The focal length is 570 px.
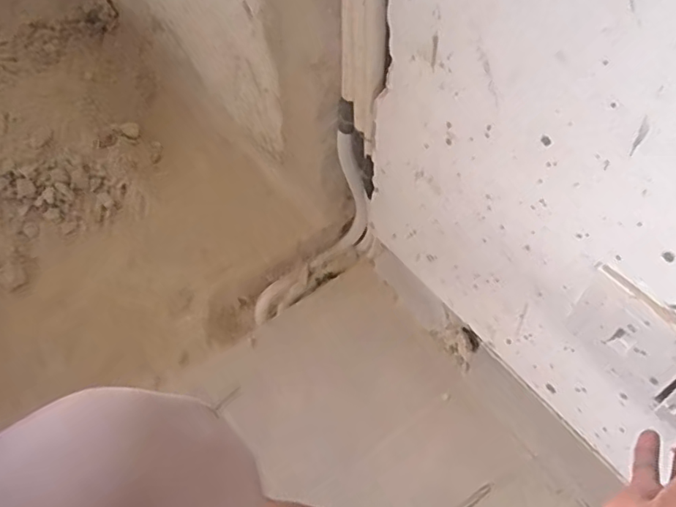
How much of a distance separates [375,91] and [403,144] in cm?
6.2

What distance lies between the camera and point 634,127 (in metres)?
0.36

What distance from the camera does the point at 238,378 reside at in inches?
29.15

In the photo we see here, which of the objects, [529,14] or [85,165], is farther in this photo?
[85,165]

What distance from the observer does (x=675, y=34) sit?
0.31 meters

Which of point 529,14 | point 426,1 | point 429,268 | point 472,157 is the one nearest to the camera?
point 529,14

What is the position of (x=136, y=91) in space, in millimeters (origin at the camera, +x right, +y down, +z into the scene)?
(-384, -309, 1079)

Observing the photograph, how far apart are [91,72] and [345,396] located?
0.75 meters

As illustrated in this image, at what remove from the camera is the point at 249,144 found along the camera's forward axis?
3.072ft

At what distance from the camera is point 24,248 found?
2.786 ft

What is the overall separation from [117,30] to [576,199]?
114.7 cm

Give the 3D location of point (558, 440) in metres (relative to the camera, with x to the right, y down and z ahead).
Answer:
(0.253, 0.216, 0.674)

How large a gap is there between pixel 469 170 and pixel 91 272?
0.61 m

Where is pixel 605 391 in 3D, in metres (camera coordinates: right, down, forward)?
(0.236, 0.122, 0.520)

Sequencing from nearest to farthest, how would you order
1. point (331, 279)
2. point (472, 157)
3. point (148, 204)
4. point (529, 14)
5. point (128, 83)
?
1. point (529, 14)
2. point (472, 157)
3. point (331, 279)
4. point (148, 204)
5. point (128, 83)

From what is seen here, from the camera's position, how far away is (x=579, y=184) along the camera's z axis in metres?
0.42

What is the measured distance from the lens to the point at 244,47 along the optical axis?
76.6cm

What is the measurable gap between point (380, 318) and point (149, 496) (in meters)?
0.57

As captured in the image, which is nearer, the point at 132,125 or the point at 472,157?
the point at 472,157

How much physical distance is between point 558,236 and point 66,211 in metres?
0.75

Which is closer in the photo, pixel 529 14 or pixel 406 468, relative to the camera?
pixel 529 14

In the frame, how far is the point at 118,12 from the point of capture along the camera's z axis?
1245 millimetres

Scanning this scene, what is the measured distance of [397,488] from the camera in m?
0.66
